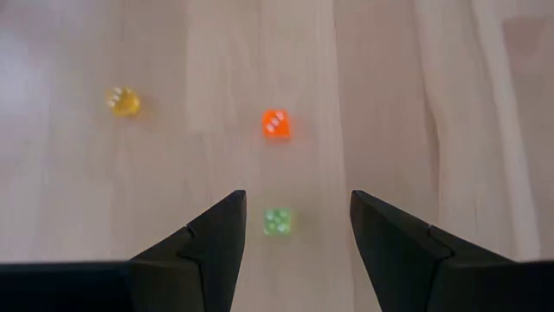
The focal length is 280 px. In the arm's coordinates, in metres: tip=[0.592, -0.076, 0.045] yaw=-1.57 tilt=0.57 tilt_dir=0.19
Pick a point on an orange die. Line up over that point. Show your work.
Orange die: at (275, 118)
Spot straight below the gripper: (305, 204)
Error right in the picture ≈ -0.015 m
Error up in the picture ≈ 0.047 m
Picture right, in the arm's axes = (cos(yaw), sin(yaw)) = (cos(-1.57), sin(-1.57)) = (0.001, -1.000)
Picture up, in the arm's axes = (-sin(yaw), cos(yaw)) = (1.000, 0.001)
Move = error right × picture right + error up × picture up = -0.015 × (0.001, -1.000) + 0.047 × (1.000, 0.001) = (0.047, 0.015) m
New position = tip + move = (0.592, -0.076) + (0.047, 0.015) = (0.639, -0.061) m
Distance to move = √(0.047² + 0.015²) = 0.049 m
Lined up already (within 0.02 m)? 0.049 ≥ 0.02, so no
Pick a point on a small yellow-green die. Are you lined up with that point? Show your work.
Small yellow-green die: at (275, 216)
Spot straight below the gripper: (305, 204)
Error right in the picture ≈ -0.017 m
Error up in the picture ≈ -0.006 m
Picture right, in the arm's axes = (cos(yaw), sin(yaw)) = (cos(-1.57), sin(-1.57)) = (0.001, -1.000)
Picture up, in the arm's axes = (-sin(yaw), cos(yaw)) = (1.000, 0.001)
Move = error right × picture right + error up × picture up = -0.017 × (0.001, -1.000) + (-0.006) × (1.000, 0.001) = (-0.006, 0.017) m
New position = tip + move = (0.592, -0.076) + (-0.006, 0.017) = (0.586, -0.059) m
Distance to move = √((-0.006)² + 0.017²) = 0.018 m
Lined up (within 0.02 m)? 0.018 < 0.02, so yes
